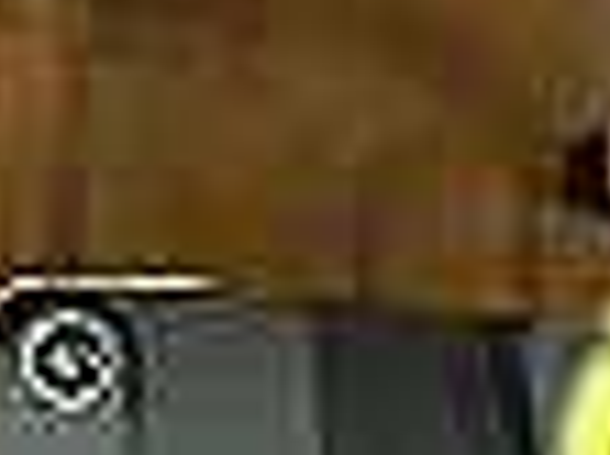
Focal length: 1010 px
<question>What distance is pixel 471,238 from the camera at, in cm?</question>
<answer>Relative to the camera, pixel 471,238 sits at a depth of 117.0 cm.</answer>
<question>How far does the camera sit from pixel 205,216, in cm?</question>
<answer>Pixel 205,216 has a depth from the camera of 100.6 cm.</answer>
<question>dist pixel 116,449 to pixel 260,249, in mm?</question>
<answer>A string stretched from pixel 116,449 to pixel 260,249 would measure 468 mm.</answer>
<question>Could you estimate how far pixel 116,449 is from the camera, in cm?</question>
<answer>From the lens, pixel 116,449 is about 57.8 cm away.</answer>
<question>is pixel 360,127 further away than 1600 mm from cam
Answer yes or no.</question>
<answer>No.</answer>
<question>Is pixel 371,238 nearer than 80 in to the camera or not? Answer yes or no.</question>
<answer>Yes.</answer>
